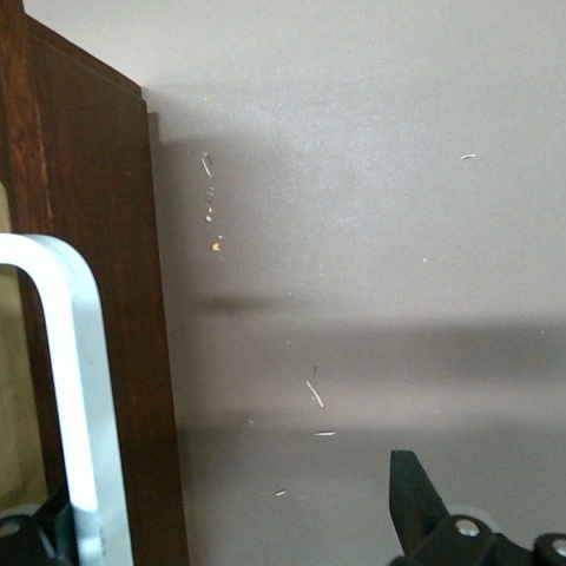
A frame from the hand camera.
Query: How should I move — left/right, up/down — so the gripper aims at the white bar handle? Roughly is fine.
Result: Left by 5 centimeters and up by 7 centimeters.
